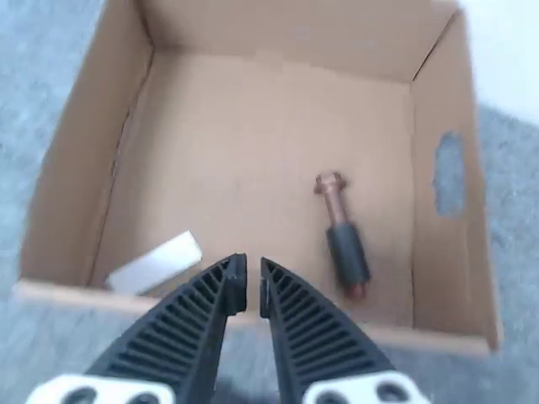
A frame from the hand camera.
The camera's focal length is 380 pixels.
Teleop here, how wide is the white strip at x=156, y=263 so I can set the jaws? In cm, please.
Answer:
1.9 cm
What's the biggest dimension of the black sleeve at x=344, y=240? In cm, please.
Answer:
3.6 cm
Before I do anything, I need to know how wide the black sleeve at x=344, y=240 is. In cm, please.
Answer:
1.8 cm
